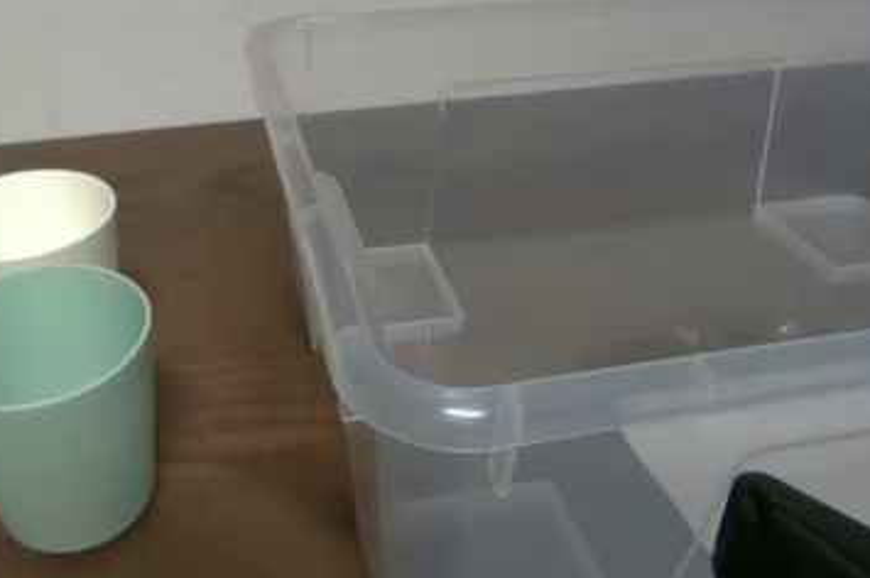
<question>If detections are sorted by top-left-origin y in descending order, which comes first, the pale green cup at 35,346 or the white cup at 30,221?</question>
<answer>The pale green cup.</answer>
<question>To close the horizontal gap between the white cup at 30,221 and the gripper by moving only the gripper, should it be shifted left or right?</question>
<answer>Left.</answer>
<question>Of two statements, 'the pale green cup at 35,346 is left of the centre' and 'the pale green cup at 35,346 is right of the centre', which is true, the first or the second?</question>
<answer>The first.</answer>
